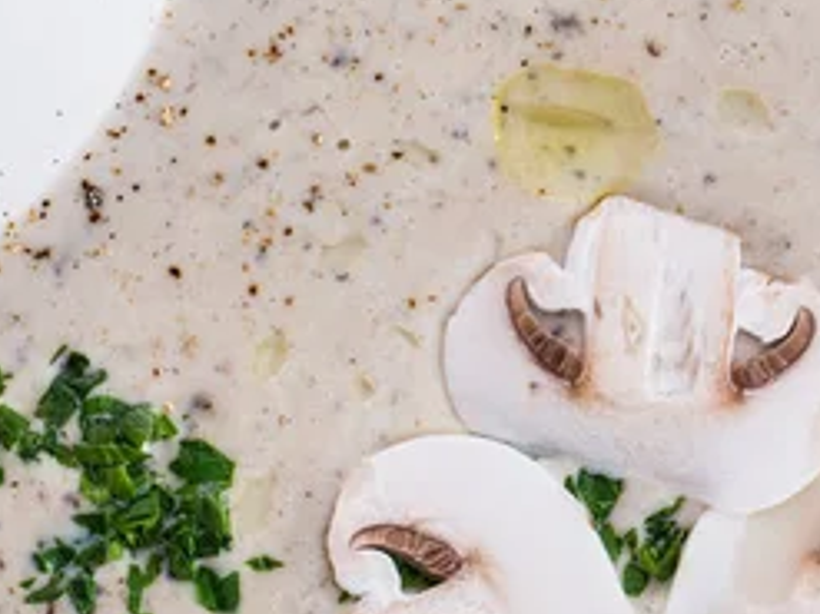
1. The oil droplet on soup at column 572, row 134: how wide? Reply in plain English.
0.016m, roughly.
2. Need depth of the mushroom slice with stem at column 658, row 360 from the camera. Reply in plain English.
Its depth is about 0.270m.
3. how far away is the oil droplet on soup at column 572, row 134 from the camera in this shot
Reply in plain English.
0.274m from the camera.
